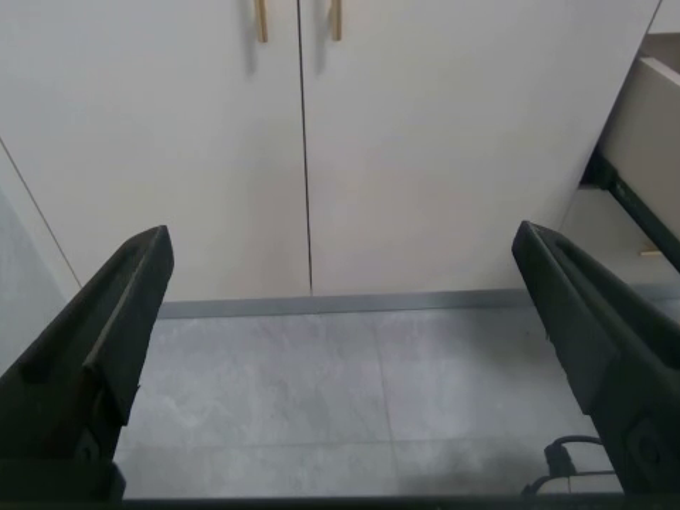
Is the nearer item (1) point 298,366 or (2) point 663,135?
(2) point 663,135

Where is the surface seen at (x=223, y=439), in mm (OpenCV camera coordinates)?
(-199, 314, 774)

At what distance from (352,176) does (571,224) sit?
0.390 meters

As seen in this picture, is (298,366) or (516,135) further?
(298,366)

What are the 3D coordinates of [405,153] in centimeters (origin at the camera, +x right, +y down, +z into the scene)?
(9.4, -14.6, 68.0)

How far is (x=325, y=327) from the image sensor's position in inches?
37.73

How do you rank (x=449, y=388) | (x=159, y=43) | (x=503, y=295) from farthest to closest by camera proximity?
(x=503, y=295) > (x=449, y=388) > (x=159, y=43)

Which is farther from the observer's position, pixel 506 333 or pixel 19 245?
pixel 506 333

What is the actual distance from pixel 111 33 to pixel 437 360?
29.54 inches

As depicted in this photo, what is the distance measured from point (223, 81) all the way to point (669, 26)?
1.807 feet

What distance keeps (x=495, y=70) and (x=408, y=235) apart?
0.286 metres

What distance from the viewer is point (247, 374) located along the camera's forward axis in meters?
0.866

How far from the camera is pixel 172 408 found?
2.639ft

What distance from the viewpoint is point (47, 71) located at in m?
0.548

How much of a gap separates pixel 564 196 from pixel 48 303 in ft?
2.854

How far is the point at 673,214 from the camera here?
0.581 m

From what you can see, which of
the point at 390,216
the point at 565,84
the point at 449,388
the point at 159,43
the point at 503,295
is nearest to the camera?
the point at 159,43

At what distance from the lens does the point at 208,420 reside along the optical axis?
0.796m

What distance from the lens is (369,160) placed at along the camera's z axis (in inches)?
26.90

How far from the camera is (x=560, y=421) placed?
2.708ft

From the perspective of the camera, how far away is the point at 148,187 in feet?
2.216

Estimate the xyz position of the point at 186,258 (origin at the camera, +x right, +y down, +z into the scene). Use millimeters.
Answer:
(-262, 6, 779)

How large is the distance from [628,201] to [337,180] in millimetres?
404
